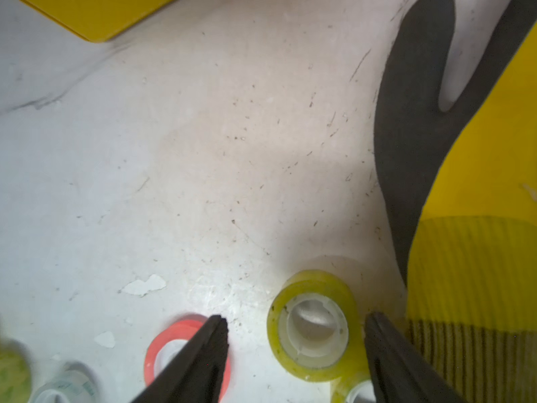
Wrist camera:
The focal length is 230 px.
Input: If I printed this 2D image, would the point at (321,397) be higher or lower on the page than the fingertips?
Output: lower
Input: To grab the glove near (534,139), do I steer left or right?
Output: right
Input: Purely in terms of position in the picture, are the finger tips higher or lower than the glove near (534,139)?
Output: lower
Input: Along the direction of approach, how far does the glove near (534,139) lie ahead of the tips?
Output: ~1.8 centimetres
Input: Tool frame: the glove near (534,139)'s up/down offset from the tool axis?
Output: up 6.9 centimetres
